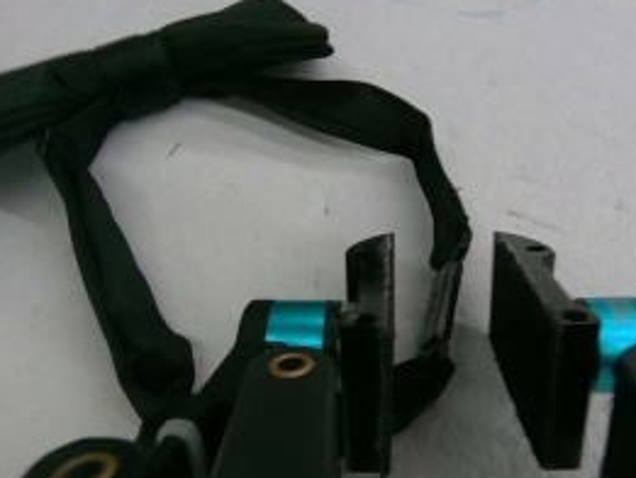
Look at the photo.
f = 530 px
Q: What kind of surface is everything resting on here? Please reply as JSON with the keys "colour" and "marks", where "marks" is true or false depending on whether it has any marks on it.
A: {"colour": "whitish grey", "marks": true}
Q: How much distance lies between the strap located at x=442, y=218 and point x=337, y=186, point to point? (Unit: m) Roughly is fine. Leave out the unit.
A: 0.03
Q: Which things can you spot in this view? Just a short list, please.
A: A black bow tie, gripper jaws
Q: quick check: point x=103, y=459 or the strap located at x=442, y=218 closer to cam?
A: point x=103, y=459
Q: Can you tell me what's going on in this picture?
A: A black gripper with shiny teal-blue parts has its jaws open near the looped strap of a dark bow tie lying on a pale surface.
